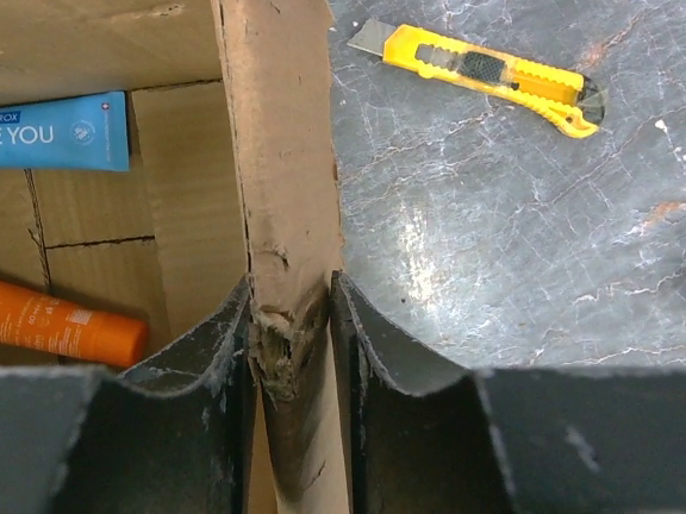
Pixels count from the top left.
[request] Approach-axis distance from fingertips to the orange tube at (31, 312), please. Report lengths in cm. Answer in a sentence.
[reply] The orange tube at (31, 312) lies ahead of the gripper tips, along the gripper axis, by 5.5 centimeters.
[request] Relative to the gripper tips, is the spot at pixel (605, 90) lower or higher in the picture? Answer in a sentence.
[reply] In the picture, the spot at pixel (605, 90) appears higher than the gripper tips.
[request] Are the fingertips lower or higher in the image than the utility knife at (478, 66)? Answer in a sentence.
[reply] The fingertips are lower in the image.
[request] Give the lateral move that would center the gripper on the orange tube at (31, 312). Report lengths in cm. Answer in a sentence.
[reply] Relative to the jaws, the side-to-side position of the orange tube at (31, 312) is 15.6 centimeters to the left.
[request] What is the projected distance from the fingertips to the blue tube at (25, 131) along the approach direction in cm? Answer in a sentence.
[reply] The blue tube at (25, 131) lies ahead of the gripper tips, along the gripper axis, by 12.7 centimeters.
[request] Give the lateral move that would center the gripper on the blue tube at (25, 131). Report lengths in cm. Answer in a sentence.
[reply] Centering the tool tip on the blue tube at (25, 131) calls for a sideways translation of 15.1 centimeters to the left.
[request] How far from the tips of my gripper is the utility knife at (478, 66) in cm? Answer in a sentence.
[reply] From the end effector fingertips to the utility knife at (478, 66) it is 18.2 centimeters.
